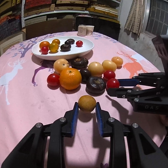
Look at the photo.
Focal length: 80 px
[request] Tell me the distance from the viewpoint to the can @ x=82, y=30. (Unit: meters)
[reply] 0.484m or so.
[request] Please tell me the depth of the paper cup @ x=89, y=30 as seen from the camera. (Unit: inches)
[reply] Approximately 20.2in.
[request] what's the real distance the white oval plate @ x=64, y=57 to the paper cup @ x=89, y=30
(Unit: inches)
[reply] About 18.6in, straight-line.
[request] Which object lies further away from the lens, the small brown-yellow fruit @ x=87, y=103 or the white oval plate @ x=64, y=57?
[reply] The white oval plate is farther.
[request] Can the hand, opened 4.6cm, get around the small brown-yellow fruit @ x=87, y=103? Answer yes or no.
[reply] Yes
